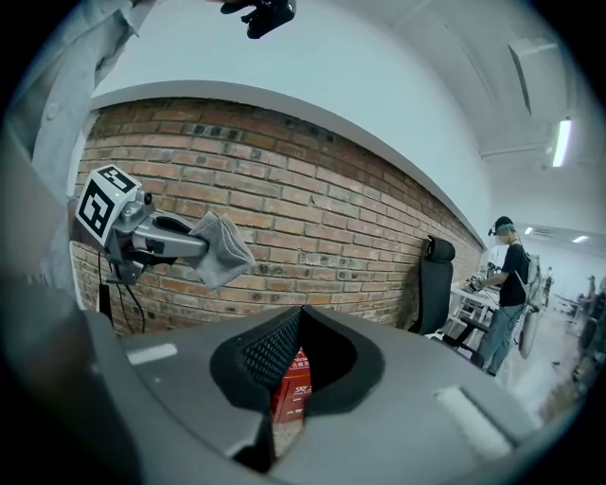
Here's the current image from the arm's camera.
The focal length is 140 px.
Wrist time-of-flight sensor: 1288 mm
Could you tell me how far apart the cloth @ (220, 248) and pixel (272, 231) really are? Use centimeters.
About 33.4 cm
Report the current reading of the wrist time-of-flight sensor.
The wrist time-of-flight sensor reads 1288 mm.
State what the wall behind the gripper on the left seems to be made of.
The wall seems to be made of brick.
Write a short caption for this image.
Fisheye view over a robotic gripper indoors
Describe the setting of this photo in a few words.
A large white-ceilinged indoor workspace
